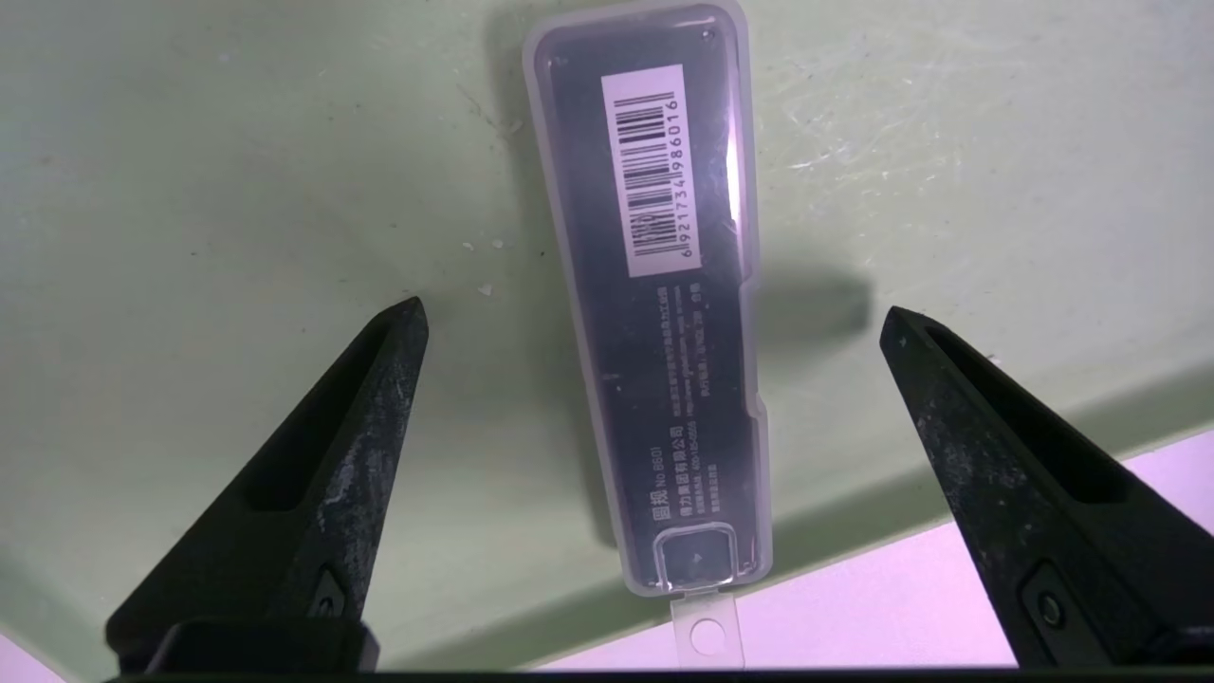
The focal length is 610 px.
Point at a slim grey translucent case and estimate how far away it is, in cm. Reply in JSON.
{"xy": [634, 67], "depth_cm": 9.7}
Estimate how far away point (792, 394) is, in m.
0.14
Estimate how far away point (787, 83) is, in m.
0.11
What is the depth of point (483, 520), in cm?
15.2
